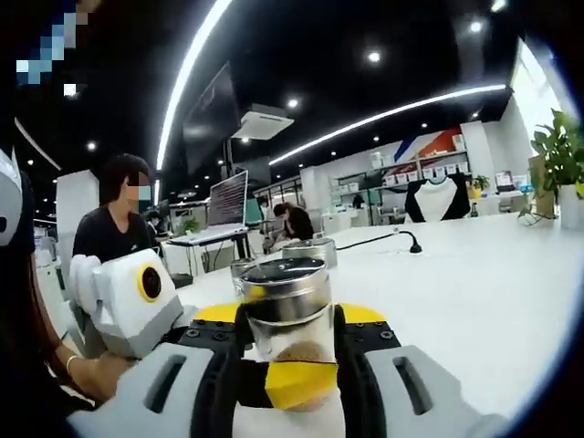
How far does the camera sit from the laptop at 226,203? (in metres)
~0.86 m
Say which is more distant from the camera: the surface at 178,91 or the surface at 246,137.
The surface at 246,137
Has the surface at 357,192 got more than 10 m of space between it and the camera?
No
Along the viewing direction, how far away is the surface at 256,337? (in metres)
~0.10 m
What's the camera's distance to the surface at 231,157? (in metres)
~0.93 m
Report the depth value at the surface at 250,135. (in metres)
~3.42 m
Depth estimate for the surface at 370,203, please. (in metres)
~3.67 m
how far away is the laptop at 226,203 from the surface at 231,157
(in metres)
~0.25 m
